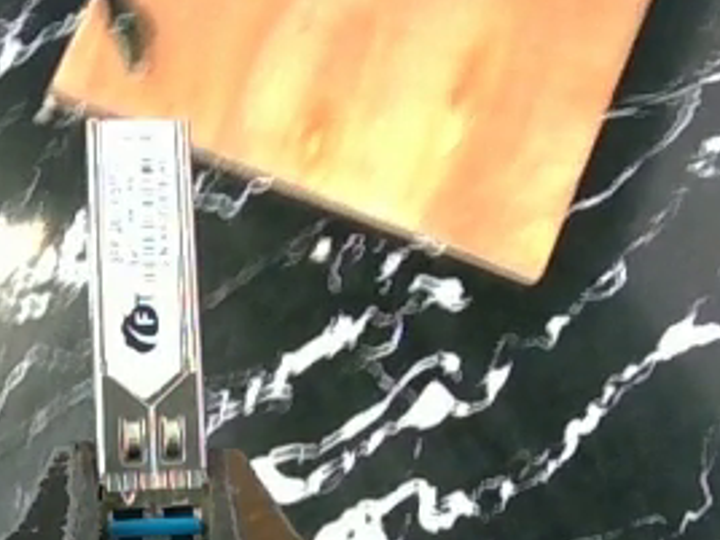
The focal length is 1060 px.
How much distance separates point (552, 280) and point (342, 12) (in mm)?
145

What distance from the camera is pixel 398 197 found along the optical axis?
0.45 m

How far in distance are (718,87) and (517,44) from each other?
9.0 cm

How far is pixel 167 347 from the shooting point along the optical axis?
13.0 centimetres

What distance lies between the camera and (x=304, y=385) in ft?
1.46

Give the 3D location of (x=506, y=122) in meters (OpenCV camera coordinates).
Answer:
(0.059, -0.061, 0.462)

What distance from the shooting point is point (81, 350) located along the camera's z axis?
43.7 centimetres

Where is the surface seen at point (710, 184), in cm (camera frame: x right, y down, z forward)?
(14.6, -3.6, 48.0)

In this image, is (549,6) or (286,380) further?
(549,6)

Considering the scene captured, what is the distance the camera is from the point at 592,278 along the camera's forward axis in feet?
1.53

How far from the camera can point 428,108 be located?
1.509 feet

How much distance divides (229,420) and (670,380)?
0.18m

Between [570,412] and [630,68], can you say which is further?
[630,68]

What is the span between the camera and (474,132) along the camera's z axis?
1.510 ft

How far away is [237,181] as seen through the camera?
0.46 metres

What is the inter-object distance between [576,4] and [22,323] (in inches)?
10.73

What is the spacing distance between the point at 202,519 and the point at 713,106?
1.351 ft

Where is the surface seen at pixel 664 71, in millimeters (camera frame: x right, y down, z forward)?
(128, -85, 487)

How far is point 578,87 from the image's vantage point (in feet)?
1.54

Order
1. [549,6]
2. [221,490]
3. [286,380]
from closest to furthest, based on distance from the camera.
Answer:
[221,490], [286,380], [549,6]

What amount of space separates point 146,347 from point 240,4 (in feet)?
1.16

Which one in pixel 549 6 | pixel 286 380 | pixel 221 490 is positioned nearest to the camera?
pixel 221 490

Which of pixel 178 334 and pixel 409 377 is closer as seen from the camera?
pixel 178 334
